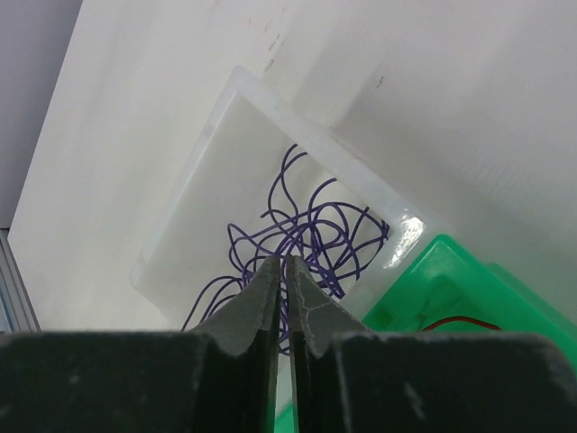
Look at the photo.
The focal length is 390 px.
> Estimate the depth separation of pixel (51,140) relative to pixel (465,32).
Approximately 31.4 cm.
> i need the depth for pixel (281,59)
Approximately 26.7 cm.
> Looking at this photo, what's the depth of pixel (4,324)?
Approximately 59.0 cm.
> How far away does pixel (156,241) sit from the point where this was shot?
Approximately 21.8 cm.
> How far apart, point to point, are pixel (465,32) and pixel (409,302)?
Approximately 14.6 cm.
